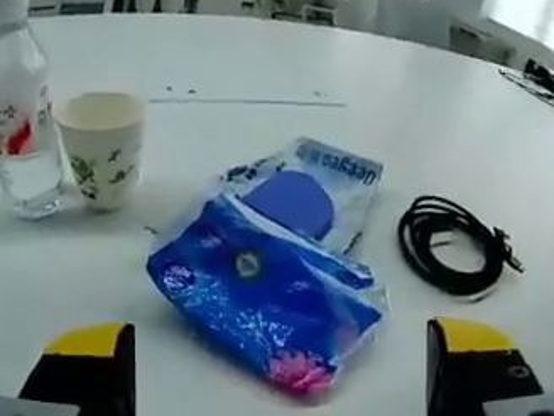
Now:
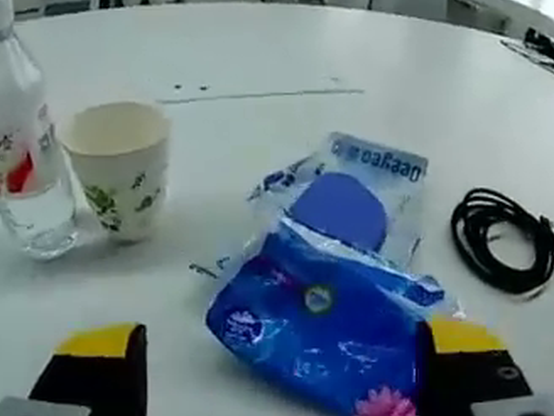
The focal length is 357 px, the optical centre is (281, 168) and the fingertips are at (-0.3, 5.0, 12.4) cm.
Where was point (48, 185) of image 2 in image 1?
[40, 151]
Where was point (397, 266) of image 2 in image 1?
[334, 253]
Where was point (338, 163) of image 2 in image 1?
[300, 164]
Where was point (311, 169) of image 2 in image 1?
[273, 167]
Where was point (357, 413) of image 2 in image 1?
[271, 371]
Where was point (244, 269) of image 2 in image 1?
[186, 232]
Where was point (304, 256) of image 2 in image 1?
[236, 224]
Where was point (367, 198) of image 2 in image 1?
[320, 195]
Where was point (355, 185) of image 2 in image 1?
[311, 183]
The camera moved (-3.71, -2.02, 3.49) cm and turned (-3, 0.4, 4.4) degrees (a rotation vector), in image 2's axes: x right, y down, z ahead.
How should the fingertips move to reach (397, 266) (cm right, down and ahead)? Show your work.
Match in image 1: (334, 253)
Lens distortion: too large to triangulate
Depth ~ 22.9 cm
Right of the camera ~ 8.0 cm
Down from the camera ~ 6.7 cm
Offset = (right, down, depth) - fingertips = (8.0, 6.7, 22.9) - (-0.3, 5.0, 12.4) = (8.3, 1.7, 10.5) cm
Between the fingers? no
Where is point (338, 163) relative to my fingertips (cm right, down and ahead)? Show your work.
Match in image 1: (300, 164)
Lens distortion: small
Corrected for the turn = (300, 164) rotated by (3, -0.4, -4.4) degrees = (296, 144)
Shift in x = 296 - 338 = -42 px
Pixels from centre = 296 - 281 = 15 px
Depth = (focal length * move right - pixels from centre * move ahead) / shift = (357 * (-3.71) - 15 * 3.49) / (-42) = (-1324.47 - 52.35) / (-42) = -1376.82 / (-42) = 32.8 cm
Right of the camera = (x - centre x) * depth / focal length = (338 - 281) * 32.8 / 357 = 5.2 cm
Down from the camera = (y - centre y) * depth / focal length = (163 - 168) * 32.8 / 357 = -0.5 cm
Offset = (right, down, depth) - fingertips = (5.2, -0.5, 32.8) - (-0.3, 5.0, 12.4) = (5.5, -5.5, 20.4) cm
Between the fingers? no
